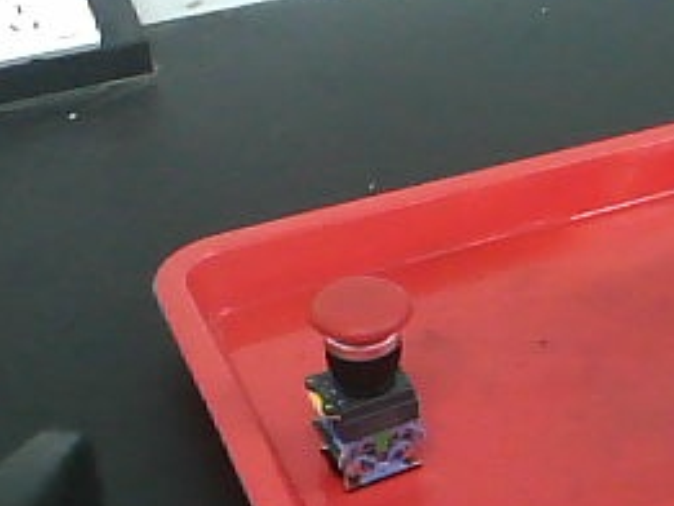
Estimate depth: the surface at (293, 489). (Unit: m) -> Roughly 0.495 meters
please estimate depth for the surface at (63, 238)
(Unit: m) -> Roughly 0.688 meters
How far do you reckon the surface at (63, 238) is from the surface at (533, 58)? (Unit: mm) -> Roughly 342 millimeters
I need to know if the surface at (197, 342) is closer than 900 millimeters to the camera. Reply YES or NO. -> YES
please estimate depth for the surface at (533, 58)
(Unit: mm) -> Roughly 849 millimeters
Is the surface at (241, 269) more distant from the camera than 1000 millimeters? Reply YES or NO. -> NO
